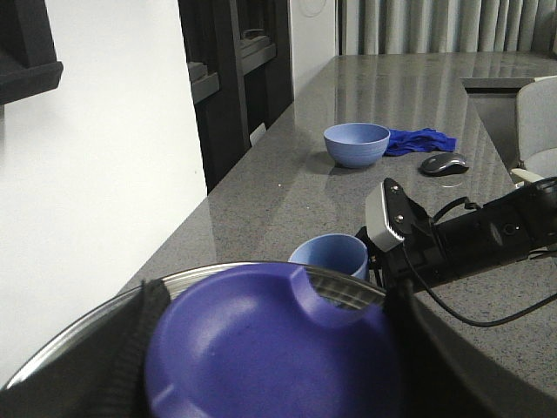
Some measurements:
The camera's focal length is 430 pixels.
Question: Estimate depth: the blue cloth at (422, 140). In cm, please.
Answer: 101.0 centimetres

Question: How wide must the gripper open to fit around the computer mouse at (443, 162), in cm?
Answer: 4.8 centimetres

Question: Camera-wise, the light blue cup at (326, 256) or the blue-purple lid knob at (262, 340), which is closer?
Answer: the blue-purple lid knob

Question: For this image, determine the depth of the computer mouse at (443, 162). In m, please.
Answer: 0.876 metres

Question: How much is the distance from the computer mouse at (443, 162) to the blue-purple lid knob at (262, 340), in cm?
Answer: 85.8 centimetres

